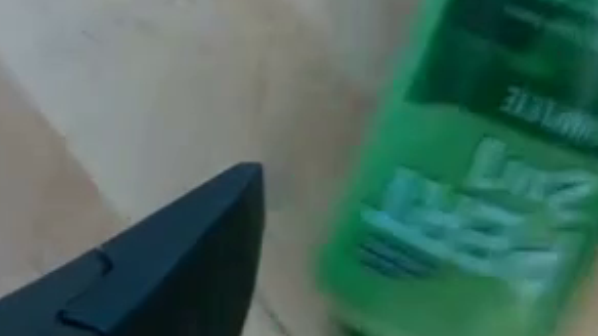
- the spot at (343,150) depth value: 11.6 centimetres
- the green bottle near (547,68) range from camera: 7.5 centimetres
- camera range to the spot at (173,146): 12.0 centimetres
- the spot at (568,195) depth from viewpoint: 7.9 centimetres
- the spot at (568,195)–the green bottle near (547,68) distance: 1.6 centimetres
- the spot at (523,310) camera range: 8.4 centimetres
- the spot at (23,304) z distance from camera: 6.9 centimetres
